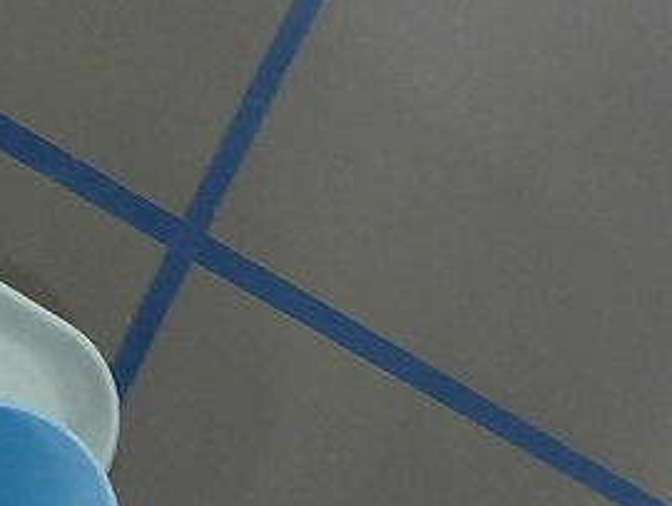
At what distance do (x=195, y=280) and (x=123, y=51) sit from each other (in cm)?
7.8

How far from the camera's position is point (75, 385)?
0.35 metres

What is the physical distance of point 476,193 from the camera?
0.44 meters

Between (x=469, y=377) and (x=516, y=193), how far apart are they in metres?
0.07

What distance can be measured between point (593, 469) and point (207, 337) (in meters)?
0.18

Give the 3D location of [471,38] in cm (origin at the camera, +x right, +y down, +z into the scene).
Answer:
(4.9, -7.8, 42.8)

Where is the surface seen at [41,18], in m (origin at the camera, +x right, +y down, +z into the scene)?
(-0.090, -0.071, 0.342)

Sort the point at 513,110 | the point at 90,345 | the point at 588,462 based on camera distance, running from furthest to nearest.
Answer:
1. the point at 588,462
2. the point at 513,110
3. the point at 90,345

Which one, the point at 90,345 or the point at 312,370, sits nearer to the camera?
the point at 90,345

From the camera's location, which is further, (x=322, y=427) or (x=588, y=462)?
(x=588, y=462)

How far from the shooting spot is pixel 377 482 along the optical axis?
0.42 metres

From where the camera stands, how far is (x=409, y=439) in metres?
0.43

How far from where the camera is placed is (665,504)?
1.649 ft

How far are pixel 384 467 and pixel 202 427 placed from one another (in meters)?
0.08

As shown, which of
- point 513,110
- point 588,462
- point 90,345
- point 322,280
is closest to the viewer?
point 90,345

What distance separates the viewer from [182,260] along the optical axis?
376mm

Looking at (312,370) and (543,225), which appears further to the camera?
(543,225)

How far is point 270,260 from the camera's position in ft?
1.29

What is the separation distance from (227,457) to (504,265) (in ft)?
0.42

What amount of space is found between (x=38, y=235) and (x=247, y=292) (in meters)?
0.08

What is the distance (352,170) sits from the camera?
407 mm

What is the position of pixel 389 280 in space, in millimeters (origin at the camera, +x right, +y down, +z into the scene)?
(19, 10, 420)

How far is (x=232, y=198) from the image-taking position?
0.38 m
